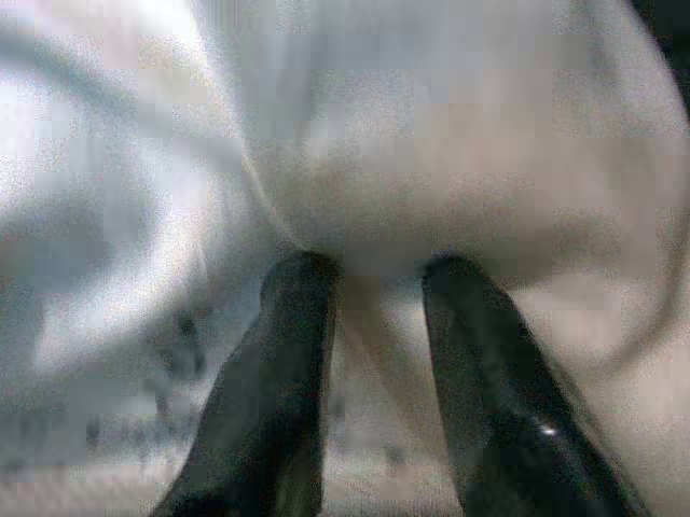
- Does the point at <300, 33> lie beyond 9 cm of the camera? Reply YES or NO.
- NO
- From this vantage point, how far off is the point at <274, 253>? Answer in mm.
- About 86 mm
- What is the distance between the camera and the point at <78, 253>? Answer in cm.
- About 8.6 cm
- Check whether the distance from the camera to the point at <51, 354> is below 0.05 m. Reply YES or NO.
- NO
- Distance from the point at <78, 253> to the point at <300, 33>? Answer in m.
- About 0.060 m
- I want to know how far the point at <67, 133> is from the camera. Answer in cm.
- About 7.8 cm
